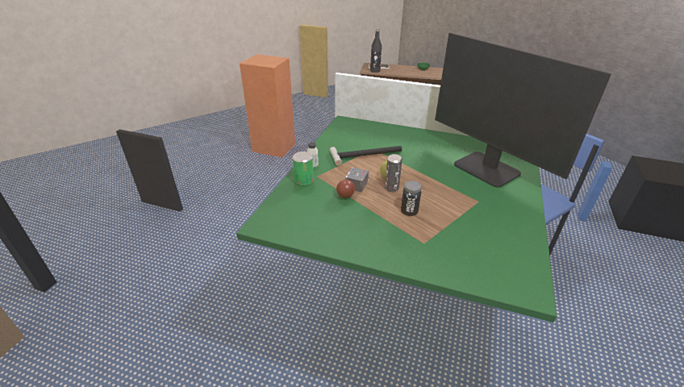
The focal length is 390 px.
closer to camera: the surface at (x=462, y=60) or the surface at (x=201, y=311)?
=> the surface at (x=462, y=60)
closer to camera: the hammer located at (x=361, y=152) or the ball located at (x=345, y=189)?
=> the ball
closer to camera: the surface at (x=106, y=360) or the surface at (x=348, y=175)?
=> the surface at (x=348, y=175)
What's the depth to the can located at (x=302, y=168)?
=> 1.40 m
I'd like the distance from the camera to the surface at (x=482, y=62).
=> 1.40 m
So how far away from us is the surface at (x=297, y=181) in this picture?
=> 1.45 m
Does the surface at (x=498, y=155) lie beyond 3 m of the camera? Answer yes or no.
=> no
Quick check: how far is the can located at (x=302, y=168) from the ball located at (x=345, y=189)?
=> 0.18 m
